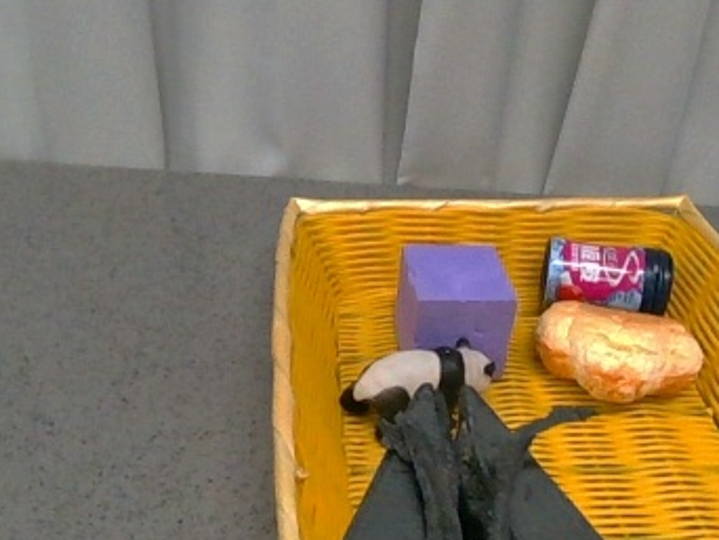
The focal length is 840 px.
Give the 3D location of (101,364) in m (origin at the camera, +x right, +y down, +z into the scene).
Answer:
(-0.159, 0.058, 0.517)

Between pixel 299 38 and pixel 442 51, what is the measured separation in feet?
0.369

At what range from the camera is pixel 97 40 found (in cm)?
66.1

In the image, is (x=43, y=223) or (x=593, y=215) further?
(x=43, y=223)

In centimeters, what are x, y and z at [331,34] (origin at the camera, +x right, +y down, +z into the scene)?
(-2.2, -18.3, 65.1)

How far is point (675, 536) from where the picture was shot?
0.428 metres

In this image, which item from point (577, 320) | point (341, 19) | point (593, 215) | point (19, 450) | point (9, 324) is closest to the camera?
point (19, 450)

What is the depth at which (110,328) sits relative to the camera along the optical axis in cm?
54.6

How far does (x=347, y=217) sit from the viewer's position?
1.884 feet

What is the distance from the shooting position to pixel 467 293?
0.480 m

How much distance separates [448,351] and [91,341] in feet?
0.757

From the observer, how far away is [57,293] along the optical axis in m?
0.575

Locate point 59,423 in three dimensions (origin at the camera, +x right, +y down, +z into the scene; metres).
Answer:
(-0.170, 0.087, 0.474)

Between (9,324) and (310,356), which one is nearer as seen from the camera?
(310,356)

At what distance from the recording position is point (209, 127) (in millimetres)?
713

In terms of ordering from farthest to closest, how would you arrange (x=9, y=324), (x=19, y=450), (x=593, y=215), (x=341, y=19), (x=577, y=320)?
(x=341, y=19), (x=593, y=215), (x=9, y=324), (x=577, y=320), (x=19, y=450)

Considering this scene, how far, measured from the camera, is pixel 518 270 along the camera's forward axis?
59.4 cm

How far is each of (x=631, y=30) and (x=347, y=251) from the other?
10.89 inches

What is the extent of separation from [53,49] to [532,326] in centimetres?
43.3

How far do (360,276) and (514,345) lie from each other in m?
0.116

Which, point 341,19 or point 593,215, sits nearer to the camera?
point 593,215

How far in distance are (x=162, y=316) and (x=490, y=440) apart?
1.621ft

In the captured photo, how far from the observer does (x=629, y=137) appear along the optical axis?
68.7 cm
